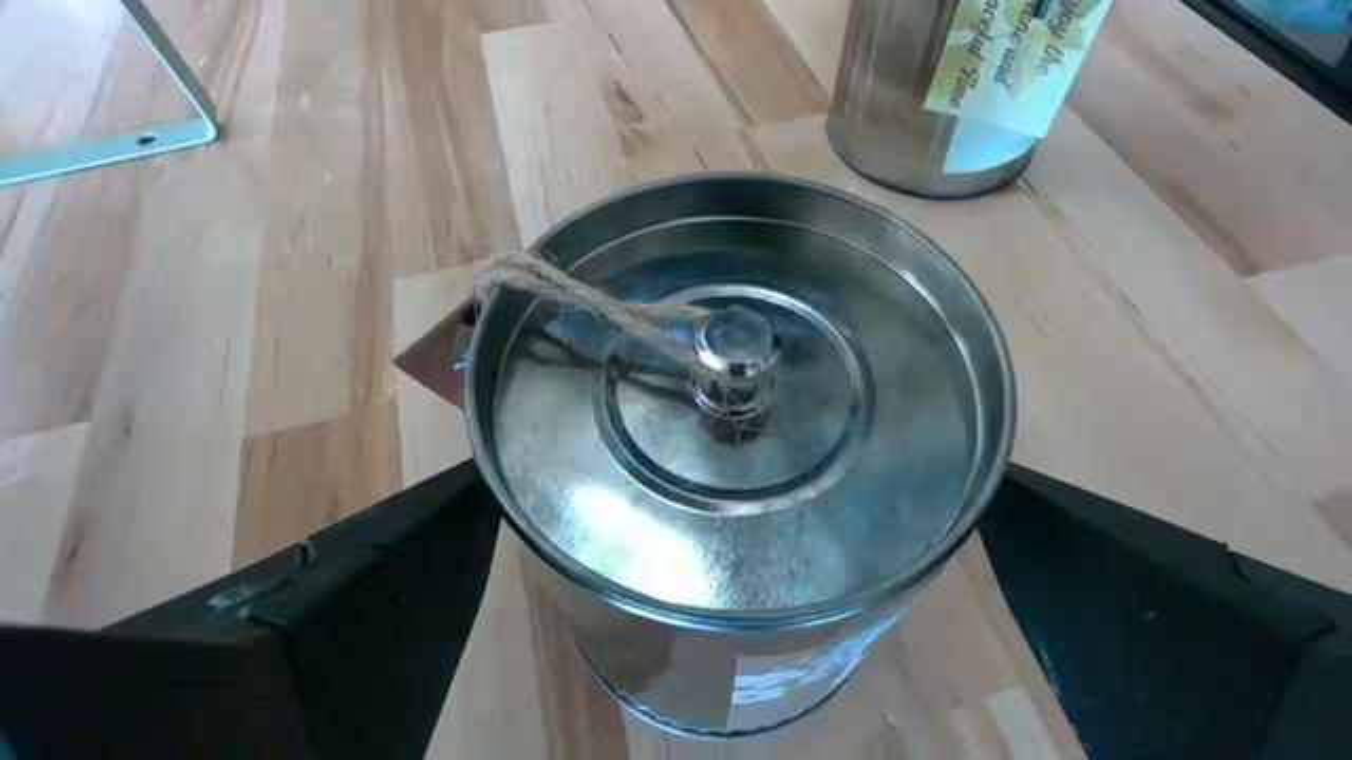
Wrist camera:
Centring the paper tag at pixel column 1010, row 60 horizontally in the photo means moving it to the left.
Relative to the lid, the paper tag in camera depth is farther.
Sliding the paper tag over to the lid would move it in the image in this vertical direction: down.
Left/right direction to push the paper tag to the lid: left.
